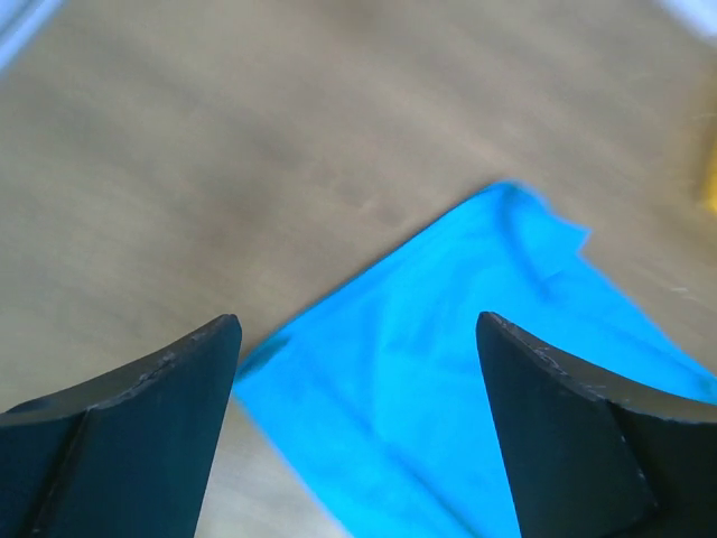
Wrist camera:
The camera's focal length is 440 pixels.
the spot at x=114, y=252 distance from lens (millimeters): 300
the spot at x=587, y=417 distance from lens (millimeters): 77
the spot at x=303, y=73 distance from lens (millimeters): 355
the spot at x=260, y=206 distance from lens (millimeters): 332
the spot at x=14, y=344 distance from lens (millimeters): 278
